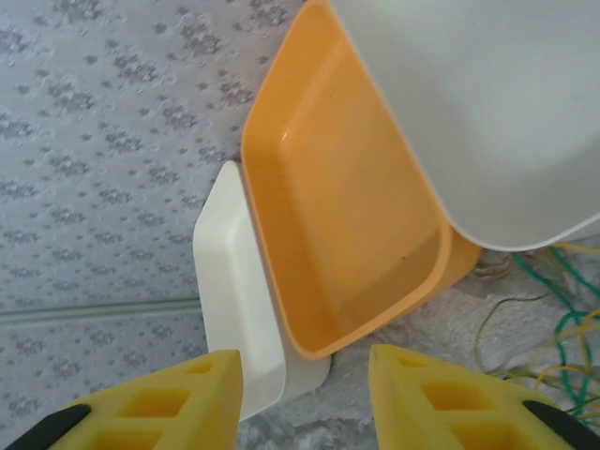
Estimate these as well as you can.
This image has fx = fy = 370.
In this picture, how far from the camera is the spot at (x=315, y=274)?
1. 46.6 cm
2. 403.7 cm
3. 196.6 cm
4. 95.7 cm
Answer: 1.
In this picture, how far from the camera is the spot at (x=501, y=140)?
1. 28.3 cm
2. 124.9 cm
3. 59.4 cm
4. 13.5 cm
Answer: 1.
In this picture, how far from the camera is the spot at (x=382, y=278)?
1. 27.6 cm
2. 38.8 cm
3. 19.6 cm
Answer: 2.
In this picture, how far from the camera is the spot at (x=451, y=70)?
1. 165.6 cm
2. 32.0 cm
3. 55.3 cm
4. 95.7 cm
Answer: 2.
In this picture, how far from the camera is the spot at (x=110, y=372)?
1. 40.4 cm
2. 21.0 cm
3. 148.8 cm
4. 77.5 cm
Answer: 4.
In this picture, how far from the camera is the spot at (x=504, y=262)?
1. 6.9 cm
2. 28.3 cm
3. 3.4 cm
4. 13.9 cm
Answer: 2.
